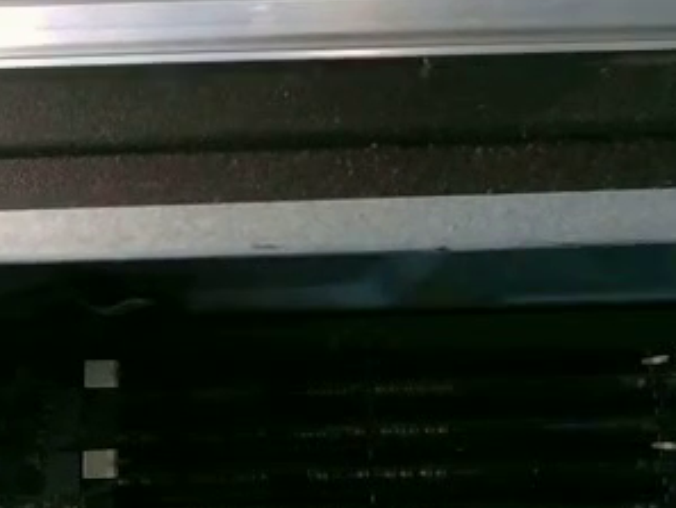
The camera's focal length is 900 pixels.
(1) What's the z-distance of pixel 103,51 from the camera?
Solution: 10.3 in.
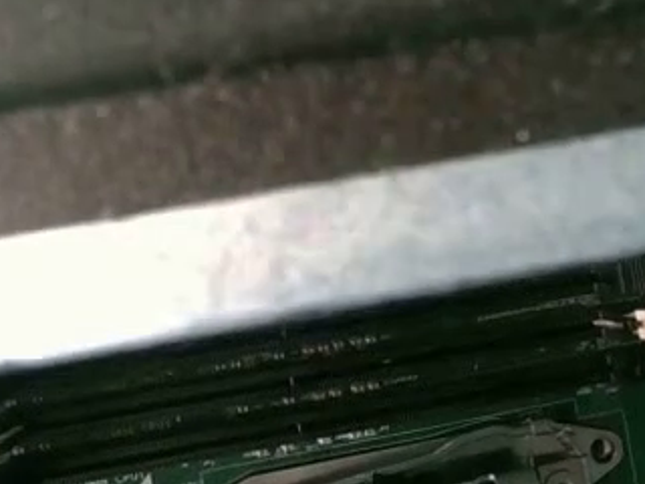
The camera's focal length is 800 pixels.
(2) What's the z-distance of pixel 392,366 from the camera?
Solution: 7.0 in.
